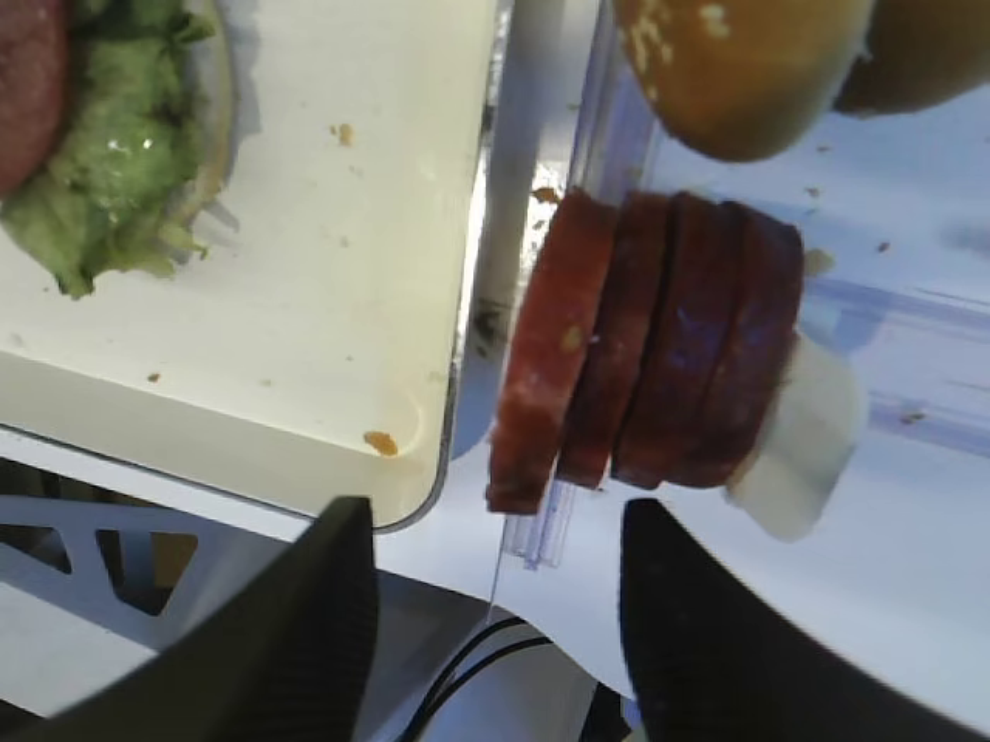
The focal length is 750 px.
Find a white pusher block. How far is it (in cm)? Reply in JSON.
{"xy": [805, 435], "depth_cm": 13.8}
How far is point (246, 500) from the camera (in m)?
0.22
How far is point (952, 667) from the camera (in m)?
0.22
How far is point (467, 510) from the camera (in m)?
0.24
